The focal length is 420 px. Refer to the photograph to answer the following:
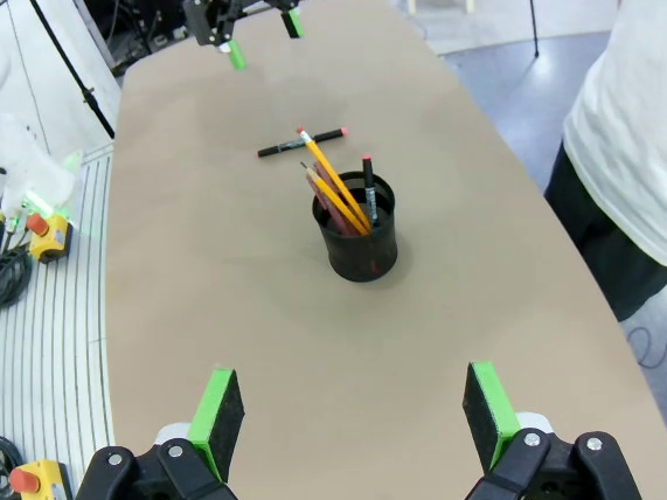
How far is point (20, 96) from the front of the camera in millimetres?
1238

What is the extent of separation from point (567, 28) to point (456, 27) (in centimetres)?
75.6

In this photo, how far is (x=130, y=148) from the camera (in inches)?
26.79

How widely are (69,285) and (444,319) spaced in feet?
2.293

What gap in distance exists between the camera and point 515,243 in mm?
476

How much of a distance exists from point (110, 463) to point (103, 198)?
86.7 cm

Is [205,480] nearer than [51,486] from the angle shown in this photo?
Yes

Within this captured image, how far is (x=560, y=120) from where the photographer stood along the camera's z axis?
181.7 cm

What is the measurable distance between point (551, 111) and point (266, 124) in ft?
5.817

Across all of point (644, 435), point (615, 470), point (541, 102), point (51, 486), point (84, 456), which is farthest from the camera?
point (541, 102)

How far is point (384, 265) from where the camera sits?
1.532ft

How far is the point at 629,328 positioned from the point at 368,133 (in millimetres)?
1213

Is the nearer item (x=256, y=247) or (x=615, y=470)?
(x=615, y=470)

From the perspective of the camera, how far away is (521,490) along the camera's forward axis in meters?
0.078

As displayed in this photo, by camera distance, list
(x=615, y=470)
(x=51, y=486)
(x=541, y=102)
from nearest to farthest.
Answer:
1. (x=615, y=470)
2. (x=51, y=486)
3. (x=541, y=102)

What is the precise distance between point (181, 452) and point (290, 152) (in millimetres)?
548

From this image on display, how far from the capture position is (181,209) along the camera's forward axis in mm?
586

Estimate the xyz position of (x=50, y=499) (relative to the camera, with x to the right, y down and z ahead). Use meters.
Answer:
(-0.435, 0.376, 0.461)

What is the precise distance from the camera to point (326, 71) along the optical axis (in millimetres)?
699

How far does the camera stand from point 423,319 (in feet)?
1.471

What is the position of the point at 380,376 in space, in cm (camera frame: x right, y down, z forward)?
(4.8, 13.1, 42.4)

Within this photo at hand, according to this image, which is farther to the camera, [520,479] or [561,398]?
[561,398]

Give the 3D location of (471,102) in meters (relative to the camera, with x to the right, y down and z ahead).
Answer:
(0.213, -0.231, 0.610)
